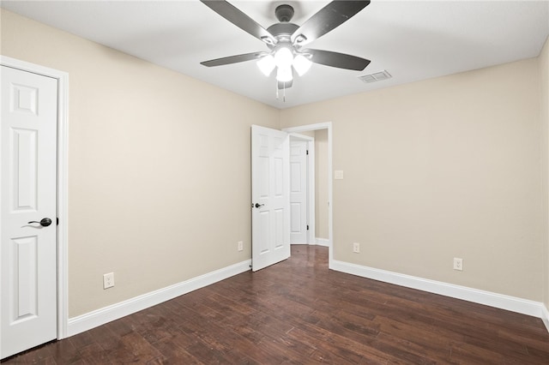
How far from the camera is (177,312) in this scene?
104 inches

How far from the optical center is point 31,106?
2.04 m

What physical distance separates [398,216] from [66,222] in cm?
350

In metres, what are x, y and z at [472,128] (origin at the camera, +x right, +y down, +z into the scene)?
(2.15, -0.59, 2.88)

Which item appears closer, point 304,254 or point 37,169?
point 37,169

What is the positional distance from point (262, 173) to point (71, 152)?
2321 mm

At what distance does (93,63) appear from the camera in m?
2.36

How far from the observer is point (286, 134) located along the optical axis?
4.38 metres

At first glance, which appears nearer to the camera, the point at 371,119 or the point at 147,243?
the point at 147,243

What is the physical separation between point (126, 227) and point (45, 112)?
45.9 inches

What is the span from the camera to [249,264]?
12.7 ft

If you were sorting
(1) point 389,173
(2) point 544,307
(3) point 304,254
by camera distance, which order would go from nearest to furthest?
(2) point 544,307 → (1) point 389,173 → (3) point 304,254

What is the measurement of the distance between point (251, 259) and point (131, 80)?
270cm

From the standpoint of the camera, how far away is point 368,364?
6.14ft

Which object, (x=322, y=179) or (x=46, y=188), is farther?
(x=322, y=179)

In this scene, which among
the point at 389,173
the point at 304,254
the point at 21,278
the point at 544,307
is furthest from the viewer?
the point at 304,254

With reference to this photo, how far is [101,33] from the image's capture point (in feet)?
7.29

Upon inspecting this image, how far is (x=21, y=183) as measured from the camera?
2.00 meters

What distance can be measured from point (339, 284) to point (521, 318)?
173 centimetres

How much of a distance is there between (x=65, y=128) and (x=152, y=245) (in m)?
1.34

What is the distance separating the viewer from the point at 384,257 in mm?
3459

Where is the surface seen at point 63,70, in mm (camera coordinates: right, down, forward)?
(-1743, -927, 2193)

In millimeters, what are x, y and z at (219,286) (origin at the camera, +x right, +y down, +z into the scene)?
(-682, 1285, 3268)
